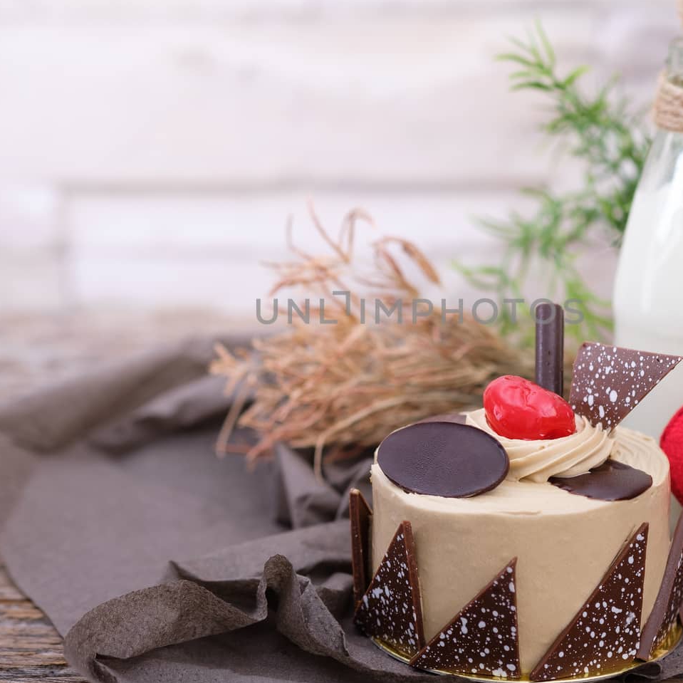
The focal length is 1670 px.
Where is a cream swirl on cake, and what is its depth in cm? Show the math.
Location: (552, 451)
Edge pixels: (466, 420), (610, 454)
Span in the image = sqrt((610 - 466)^2 + (454 - 420)^2) = 148 px
Actual span ≈ 3.5 cm
Distance from the camera = focal length * actual span / span in the image = 1670 * 3.5 / 148 = 39.5 cm
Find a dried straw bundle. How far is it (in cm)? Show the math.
Location: (357, 355)
Edge pixels: (236, 397), (489, 328)
Span in the image = sqrt((489 - 236)^2 + (397 - 328)^2) = 262 px
Actual span ≈ 7.9 cm
Distance from the camera = focal length * actual span / span in the image = 1670 * 7.9 / 262 = 50.4 cm
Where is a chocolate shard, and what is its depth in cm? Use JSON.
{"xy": [671, 587], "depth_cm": 39.6}
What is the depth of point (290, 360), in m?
0.50
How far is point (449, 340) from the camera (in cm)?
50.7
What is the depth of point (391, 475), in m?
0.40
